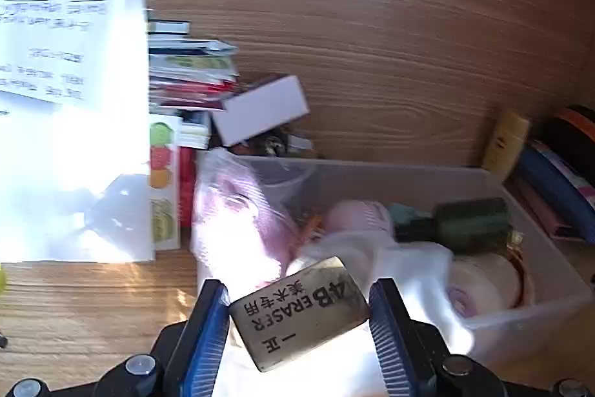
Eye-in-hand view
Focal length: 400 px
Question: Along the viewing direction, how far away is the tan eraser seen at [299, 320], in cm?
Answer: 11.6 cm

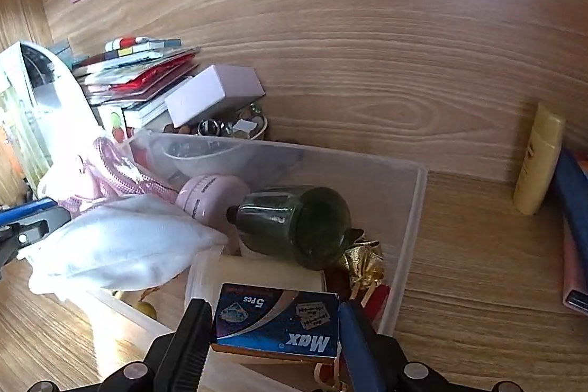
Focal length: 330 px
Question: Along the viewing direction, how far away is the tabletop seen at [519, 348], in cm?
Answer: 15.7 cm

